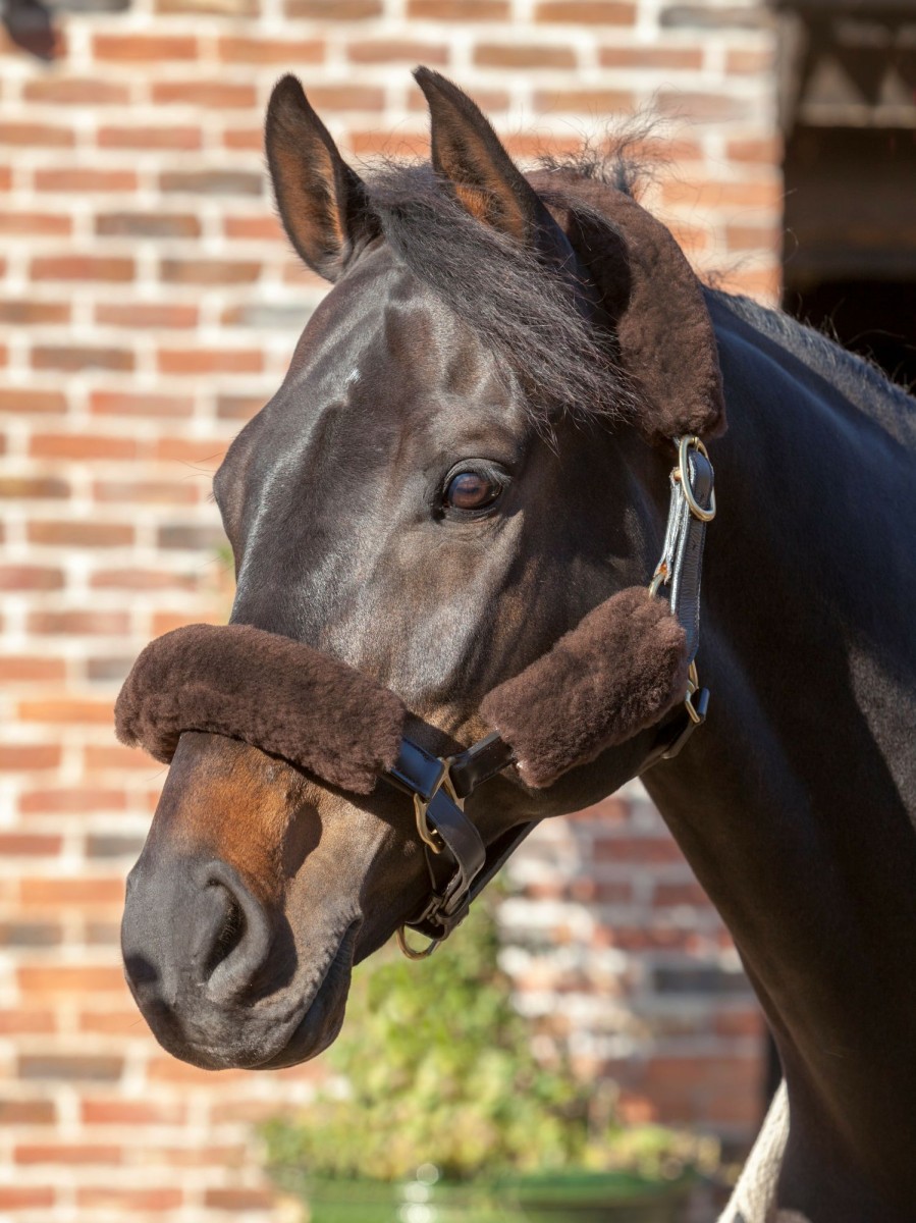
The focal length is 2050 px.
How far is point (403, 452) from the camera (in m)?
1.267
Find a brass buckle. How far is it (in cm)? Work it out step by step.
Location: (685, 477)
Endpoints: (684, 435), (702, 521)
Span in pixels = sqrt((702 - 684)^2 + (521 - 435)^2) = 88 px
True span: about 5.6 cm
Distance = focal length * true span / span in pixels = 2050 * 5.6 / 88 = 130.5 cm
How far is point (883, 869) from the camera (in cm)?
139.5
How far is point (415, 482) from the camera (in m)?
1.260
